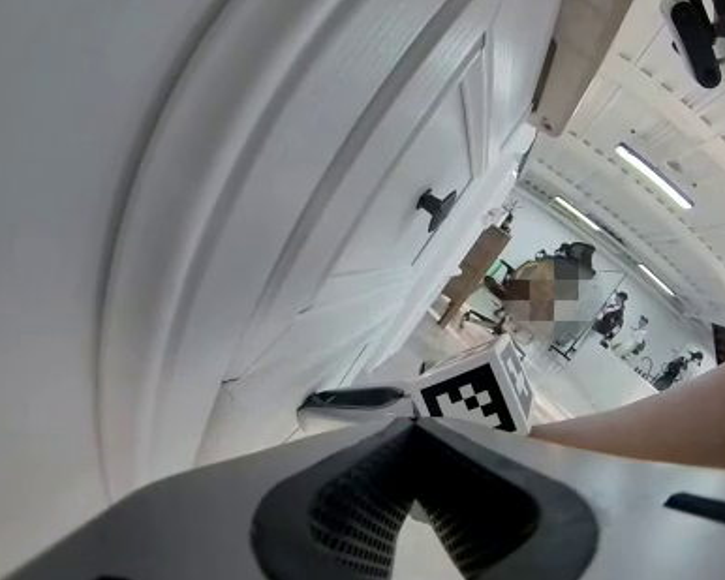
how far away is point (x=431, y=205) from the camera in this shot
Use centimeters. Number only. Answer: 20.7
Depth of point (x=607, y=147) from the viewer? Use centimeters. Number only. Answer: 286.8
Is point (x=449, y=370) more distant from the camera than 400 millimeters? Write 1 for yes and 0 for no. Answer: 0
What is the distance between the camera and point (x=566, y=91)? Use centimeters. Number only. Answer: 22.6
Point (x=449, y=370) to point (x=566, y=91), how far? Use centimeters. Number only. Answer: 32.9
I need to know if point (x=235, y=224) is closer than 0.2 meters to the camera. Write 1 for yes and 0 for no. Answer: 1
